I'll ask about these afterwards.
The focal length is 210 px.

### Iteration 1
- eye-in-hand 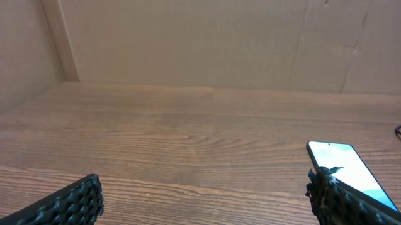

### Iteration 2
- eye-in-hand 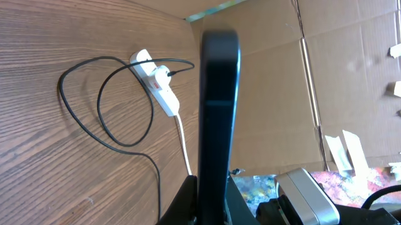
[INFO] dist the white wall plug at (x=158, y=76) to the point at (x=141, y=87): 6 centimeters
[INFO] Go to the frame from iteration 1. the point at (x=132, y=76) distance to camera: 65 centimeters
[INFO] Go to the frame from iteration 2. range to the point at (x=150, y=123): 53 centimeters
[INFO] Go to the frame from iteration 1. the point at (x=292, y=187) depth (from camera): 29 centimeters
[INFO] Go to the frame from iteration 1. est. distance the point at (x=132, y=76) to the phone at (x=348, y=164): 59 centimeters
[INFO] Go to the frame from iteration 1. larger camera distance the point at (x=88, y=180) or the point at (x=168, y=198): the point at (x=168, y=198)
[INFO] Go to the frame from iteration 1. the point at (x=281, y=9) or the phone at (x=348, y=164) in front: the phone at (x=348, y=164)
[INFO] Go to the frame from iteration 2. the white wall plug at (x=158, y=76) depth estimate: 52 centimeters
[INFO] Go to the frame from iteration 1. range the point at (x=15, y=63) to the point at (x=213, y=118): 55 centimeters
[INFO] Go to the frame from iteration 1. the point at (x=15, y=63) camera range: 54 centimeters
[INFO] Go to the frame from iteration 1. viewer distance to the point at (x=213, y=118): 46 centimeters
